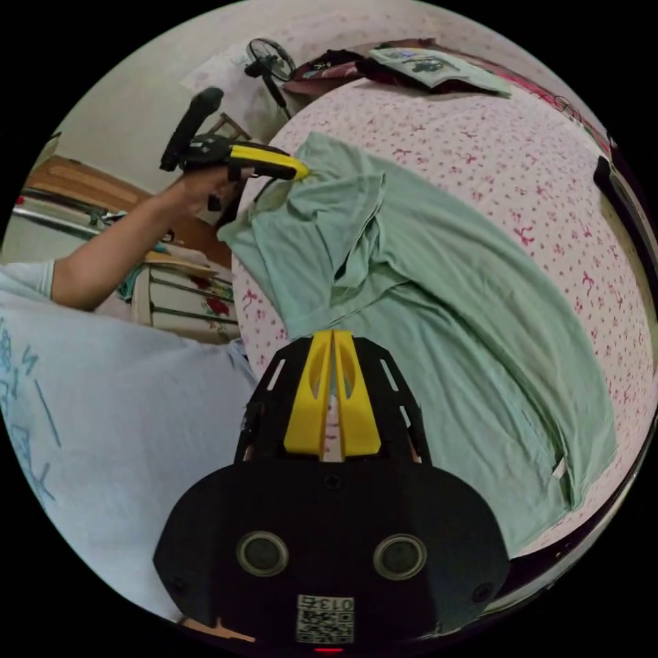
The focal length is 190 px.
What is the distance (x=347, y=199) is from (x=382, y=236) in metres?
0.083

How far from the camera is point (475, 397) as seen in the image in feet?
0.486

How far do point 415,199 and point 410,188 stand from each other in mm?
22

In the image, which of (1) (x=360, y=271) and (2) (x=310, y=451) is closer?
(2) (x=310, y=451)

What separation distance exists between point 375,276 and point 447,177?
0.174m

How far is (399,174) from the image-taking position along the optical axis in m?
0.195

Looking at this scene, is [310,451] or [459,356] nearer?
[310,451]

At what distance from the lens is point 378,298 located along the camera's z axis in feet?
0.640

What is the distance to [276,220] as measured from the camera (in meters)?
0.264

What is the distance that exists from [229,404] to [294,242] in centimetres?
23.3

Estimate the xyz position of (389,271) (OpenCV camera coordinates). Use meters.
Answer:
(0.062, -0.066, 0.190)

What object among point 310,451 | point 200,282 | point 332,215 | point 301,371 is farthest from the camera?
point 200,282

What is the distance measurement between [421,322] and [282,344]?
163 mm

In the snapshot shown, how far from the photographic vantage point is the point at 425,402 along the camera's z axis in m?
0.168

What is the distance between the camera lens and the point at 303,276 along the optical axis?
9.16 inches

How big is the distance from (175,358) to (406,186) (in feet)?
1.233

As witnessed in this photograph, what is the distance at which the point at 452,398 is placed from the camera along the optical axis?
0.157 m

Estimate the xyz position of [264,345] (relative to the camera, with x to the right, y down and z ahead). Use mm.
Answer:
(-87, 13, 248)

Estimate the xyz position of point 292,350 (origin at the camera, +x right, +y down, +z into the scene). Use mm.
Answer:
(-20, 8, 100)

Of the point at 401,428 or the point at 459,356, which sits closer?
the point at 401,428

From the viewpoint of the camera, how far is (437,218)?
0.175 meters

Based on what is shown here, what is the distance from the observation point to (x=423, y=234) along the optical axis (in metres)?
0.181

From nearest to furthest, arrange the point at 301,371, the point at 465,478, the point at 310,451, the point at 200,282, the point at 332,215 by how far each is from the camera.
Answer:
1. the point at 310,451
2. the point at 301,371
3. the point at 465,478
4. the point at 332,215
5. the point at 200,282
